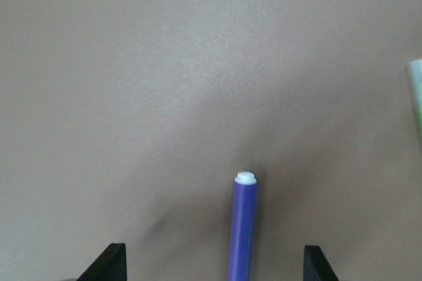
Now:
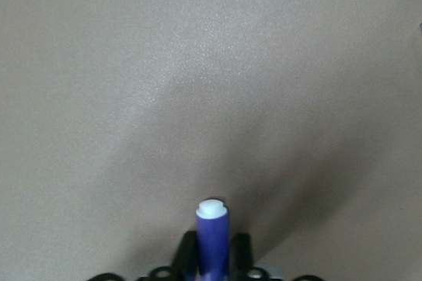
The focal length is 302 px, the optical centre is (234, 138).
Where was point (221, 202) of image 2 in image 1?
[252, 174]
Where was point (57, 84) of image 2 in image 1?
[148, 76]
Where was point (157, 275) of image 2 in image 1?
on the gripper
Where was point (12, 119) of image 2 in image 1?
[112, 97]
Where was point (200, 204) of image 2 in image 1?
[238, 174]
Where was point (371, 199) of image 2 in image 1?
[357, 183]
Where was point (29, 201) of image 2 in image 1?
[116, 157]
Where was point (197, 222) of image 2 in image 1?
[236, 184]
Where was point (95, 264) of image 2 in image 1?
[157, 208]
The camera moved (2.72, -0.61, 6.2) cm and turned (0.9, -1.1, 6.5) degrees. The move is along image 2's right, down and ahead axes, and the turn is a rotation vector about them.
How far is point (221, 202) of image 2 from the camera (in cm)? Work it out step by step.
Match in image 1: (252, 174)
Lens distortion: small
With the camera's turn undone = (252, 174) rotated by (-0.9, 1.1, -6.5) degrees = (262, 176)
Parallax in x = 262 - 221 = 41 px
Pixels from centre = 262 - 234 = 28 px
Depth = (focal length · move right - pixels from centre · move ahead) / parallax = (302 · 2.72 - 28 · 6.2) / 41 = (821.44 - 173.6) / 41 = 647.84 / 41 = 15.8 cm
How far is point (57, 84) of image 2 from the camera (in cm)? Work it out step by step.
Match in image 1: (148, 76)
Lens distortion: small
With the camera's turn undone = (148, 76) rotated by (-0.9, 1.1, -6.5) degrees = (148, 91)
Parallax in x = 148 - 57 = 91 px
Pixels from centre = 148 - 234 = -86 px
Depth = (focal length · move right - pixels from centre · move ahead) / parallax = (302 · 2.72 - (-86) · 6.2) / 91 = (821.44 - (-533.2)) / 91 = 1354.64 / 91 = 14.9 cm
